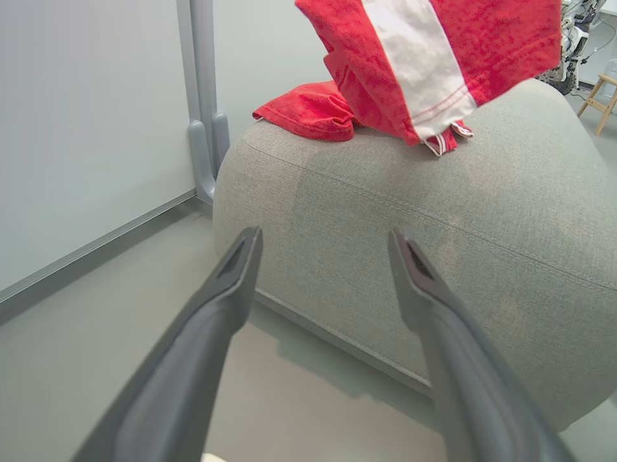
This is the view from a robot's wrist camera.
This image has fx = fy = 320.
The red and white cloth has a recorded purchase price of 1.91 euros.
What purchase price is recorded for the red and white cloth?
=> The recorded purchase price of the cloth is 1.91 euros.
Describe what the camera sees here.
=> Two dark gripper fingers reach in from the bottom of the view towards a large, rounded grey piece of furniture. Red and white cloth hangs over and rests on top of it, and pale panels stand to the left on a smooth grey floor. Some machinery and a wooden-legged stool or similar item are partly visible at the top right.
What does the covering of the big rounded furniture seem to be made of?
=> Woven grey fabric
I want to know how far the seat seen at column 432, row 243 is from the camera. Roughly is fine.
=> 13 in.
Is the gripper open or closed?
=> The gripper is open, with a wide gap between its two fingers.
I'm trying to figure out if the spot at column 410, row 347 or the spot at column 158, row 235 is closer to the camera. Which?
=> The spot at column 410, row 347.
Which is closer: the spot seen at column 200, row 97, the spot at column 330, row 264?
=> The spot at column 330, row 264.
